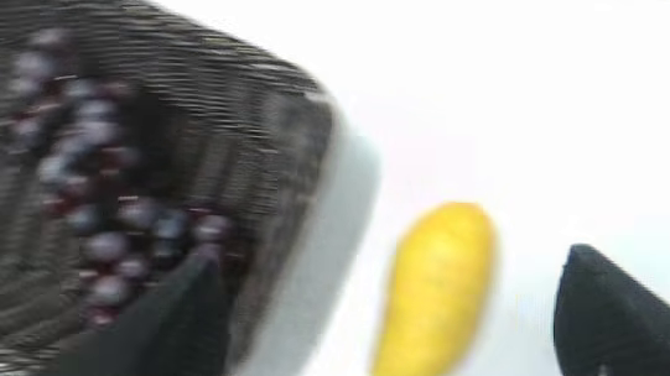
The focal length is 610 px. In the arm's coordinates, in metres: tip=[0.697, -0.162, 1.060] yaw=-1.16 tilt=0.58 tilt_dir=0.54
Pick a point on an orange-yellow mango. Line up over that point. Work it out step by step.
Orange-yellow mango: pixel (436, 292)
Spot straight below the gripper: (420, 275)
Offset right in the image ≈ 0.008 m
Offset up in the image ≈ -0.010 m
Image right, in the arm's axes = (cos(yaw), sin(yaw)) = (cos(-1.16), sin(-1.16)) = (0.399, -0.917)
Image up, in the arm's axes = (-sin(yaw), cos(yaw)) = (0.917, 0.399)
Move = offset right × image right + offset up × image up = 0.008 × (0.399, -0.917) + (-0.010) × (0.917, 0.399) = (-0.006, -0.011) m
New position = tip + move = (0.697, -0.162) + (-0.006, -0.011) = (0.691, -0.173) m
Length of the move = √((-0.006)² + (-0.011)²) = 0.013 m
Lined up already (within 0.02 m)? 0.013 < 0.02, so yes
